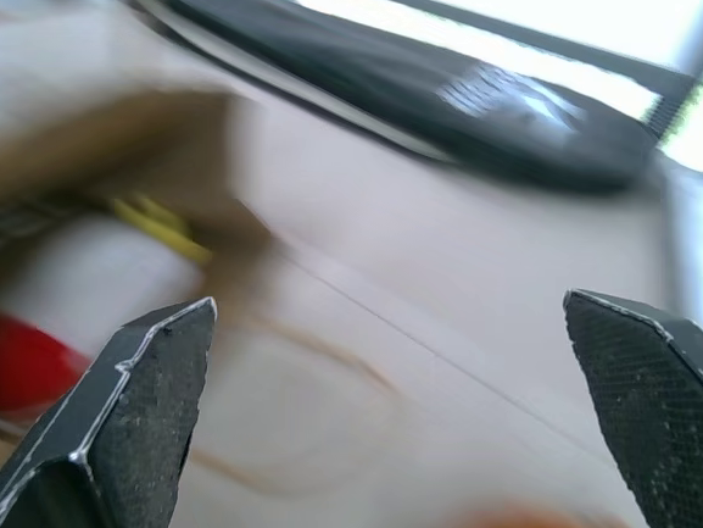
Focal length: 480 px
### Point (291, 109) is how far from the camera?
21.6 inches

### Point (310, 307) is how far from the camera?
12.0 inches

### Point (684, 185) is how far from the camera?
19.2 inches

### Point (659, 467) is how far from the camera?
2.9 inches

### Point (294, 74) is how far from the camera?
23.6 inches

